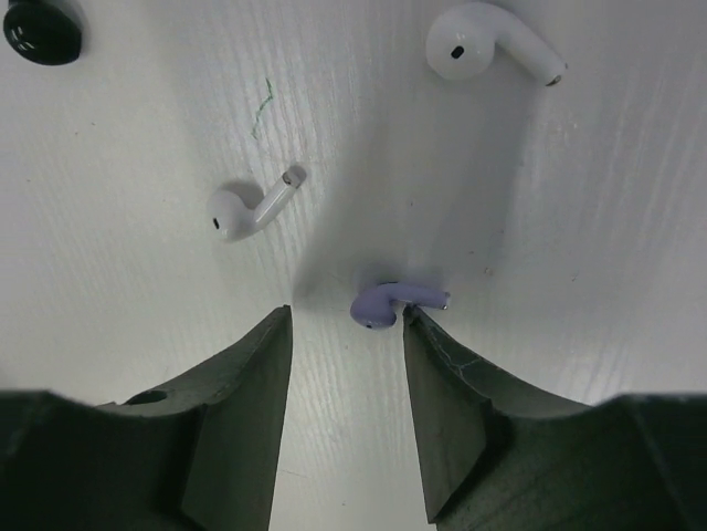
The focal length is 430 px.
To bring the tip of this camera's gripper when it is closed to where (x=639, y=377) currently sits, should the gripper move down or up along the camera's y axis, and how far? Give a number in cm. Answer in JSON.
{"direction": "down", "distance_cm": 2.2}

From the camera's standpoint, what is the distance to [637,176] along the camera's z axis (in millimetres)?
114

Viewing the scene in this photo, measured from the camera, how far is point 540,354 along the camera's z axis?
0.151 metres

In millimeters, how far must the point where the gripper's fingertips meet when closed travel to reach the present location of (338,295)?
8

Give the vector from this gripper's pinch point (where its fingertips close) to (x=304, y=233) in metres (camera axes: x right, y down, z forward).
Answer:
(-0.014, -0.028, -0.009)

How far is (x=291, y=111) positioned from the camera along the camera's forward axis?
0.120 m

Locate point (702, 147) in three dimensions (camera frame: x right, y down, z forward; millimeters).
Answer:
(88, -30, 107)

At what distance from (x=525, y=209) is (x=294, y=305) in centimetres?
8.4

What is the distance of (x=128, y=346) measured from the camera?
185 mm

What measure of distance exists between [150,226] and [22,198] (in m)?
0.048

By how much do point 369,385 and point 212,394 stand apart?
0.346 feet

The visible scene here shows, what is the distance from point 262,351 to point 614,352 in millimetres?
119

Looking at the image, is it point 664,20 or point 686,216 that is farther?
point 686,216

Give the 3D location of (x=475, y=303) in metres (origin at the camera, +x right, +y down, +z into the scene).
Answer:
(0.041, 0.012, 0.144)

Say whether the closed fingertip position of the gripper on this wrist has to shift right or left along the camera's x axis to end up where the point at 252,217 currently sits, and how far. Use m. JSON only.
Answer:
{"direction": "left", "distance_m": 0.030}

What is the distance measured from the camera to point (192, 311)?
0.167 metres

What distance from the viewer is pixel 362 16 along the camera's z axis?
0.342 ft

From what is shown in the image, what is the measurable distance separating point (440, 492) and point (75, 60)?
0.147m

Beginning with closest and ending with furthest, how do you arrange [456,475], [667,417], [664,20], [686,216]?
[667,417]
[456,475]
[664,20]
[686,216]

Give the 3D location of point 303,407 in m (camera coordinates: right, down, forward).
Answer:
(-0.022, 0.061, 0.188)

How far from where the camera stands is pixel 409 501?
21.5 cm

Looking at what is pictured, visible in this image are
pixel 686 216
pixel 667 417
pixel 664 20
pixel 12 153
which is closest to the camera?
pixel 667 417

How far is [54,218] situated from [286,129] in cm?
9.6

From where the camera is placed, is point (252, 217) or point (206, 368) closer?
point (206, 368)

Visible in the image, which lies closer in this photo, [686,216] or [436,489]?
[436,489]

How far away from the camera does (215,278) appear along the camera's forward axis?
15.6 cm

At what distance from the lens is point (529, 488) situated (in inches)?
2.07
